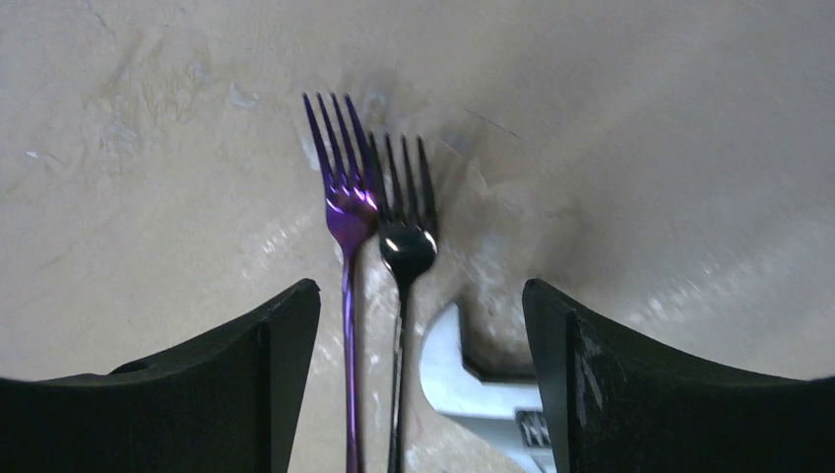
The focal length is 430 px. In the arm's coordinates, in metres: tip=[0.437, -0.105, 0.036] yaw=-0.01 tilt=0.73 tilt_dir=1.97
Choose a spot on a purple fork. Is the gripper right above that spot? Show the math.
Purple fork: at (346, 207)
Going straight down, the gripper lands at: (438, 270)
Gap right in the picture ≈ -0.037 m
Gap up in the picture ≈ 0.024 m
Picture right, in the arm's axes = (cos(yaw), sin(yaw)) = (cos(-0.01), sin(-0.01)) = (1.000, -0.010)
Picture up, in the arm's axes = (-sin(yaw), cos(yaw)) = (0.010, 1.000)
Move = gap right × picture right + gap up × picture up = -0.037 × (1.000, -0.010) + 0.024 × (0.010, 1.000) = (-0.037, 0.024) m
Goal = tip + move = (0.437, -0.105) + (-0.037, 0.024) = (0.400, -0.081) m
Distance to move = √((-0.037)² + 0.024²) = 0.044 m
Lined up (within 0.02 m)? 0.044 ≥ 0.02, so no
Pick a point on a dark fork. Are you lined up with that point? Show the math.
Dark fork: at (406, 241)
Going straight down, the gripper lands at: (438, 270)
Gap right in the picture ≈ -0.012 m
Gap up in the picture ≈ 0.012 m
Picture right, in the arm's axes = (cos(yaw), sin(yaw)) = (cos(-0.01), sin(-0.01)) = (1.000, -0.010)
Picture up, in the arm's axes = (-sin(yaw), cos(yaw)) = (0.010, 1.000)
Move = gap right × picture right + gap up × picture up = -0.012 × (1.000, -0.010) + 0.012 × (0.010, 1.000) = (-0.012, 0.012) m
Goal = tip + move = (0.437, -0.105) + (-0.012, 0.012) = (0.425, -0.093) m
Distance to move = √((-0.012)² + 0.012²) = 0.017 m
Lined up (within 0.02 m)? 0.017 < 0.02, so yes
